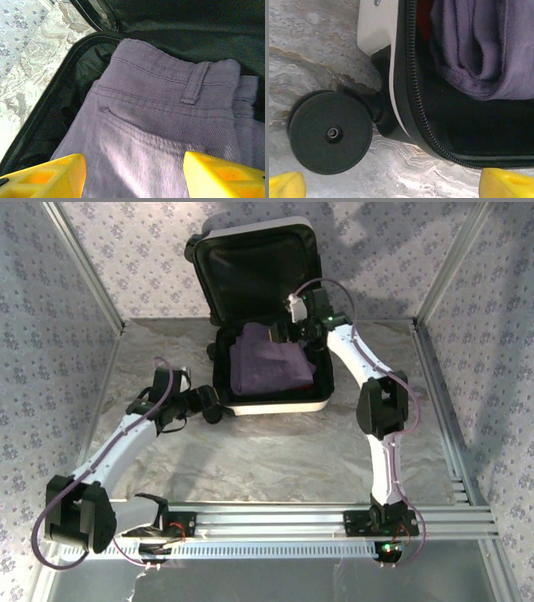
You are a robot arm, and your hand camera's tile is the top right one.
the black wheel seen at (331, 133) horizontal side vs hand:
Left.
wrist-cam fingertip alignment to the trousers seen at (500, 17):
Right: 3 inches, up: 2 inches.
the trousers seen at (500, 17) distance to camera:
7 inches.
